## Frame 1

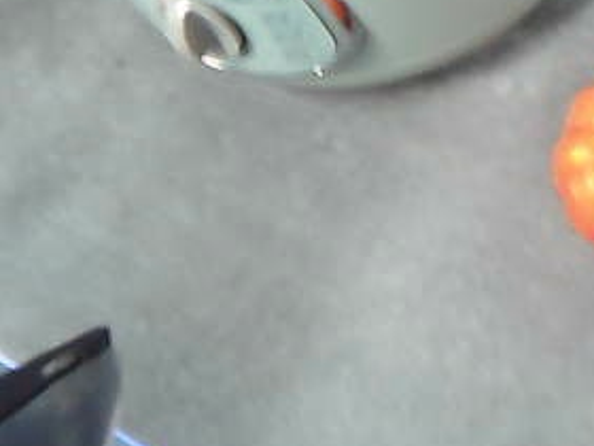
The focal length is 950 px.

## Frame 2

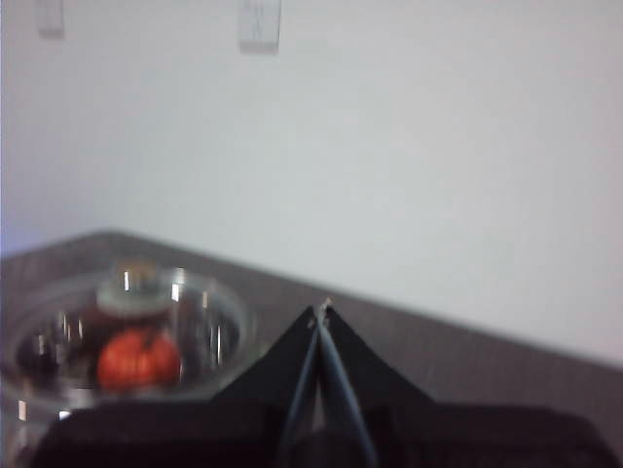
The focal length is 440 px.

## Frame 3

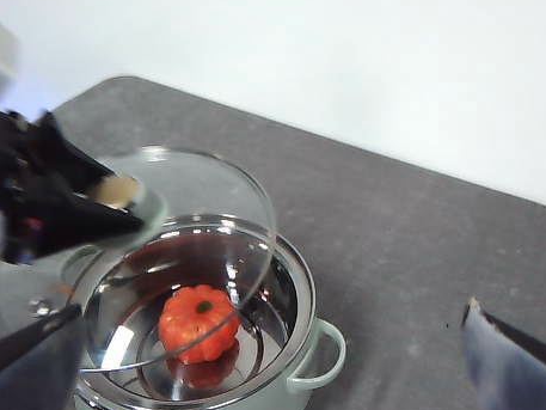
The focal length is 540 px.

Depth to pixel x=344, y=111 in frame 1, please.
approximately 46.0 cm
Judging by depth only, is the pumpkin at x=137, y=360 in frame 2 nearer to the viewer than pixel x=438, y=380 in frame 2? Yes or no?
yes
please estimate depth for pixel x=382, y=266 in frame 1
approximately 42.0 cm
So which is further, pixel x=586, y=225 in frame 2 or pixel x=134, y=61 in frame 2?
pixel x=134, y=61 in frame 2
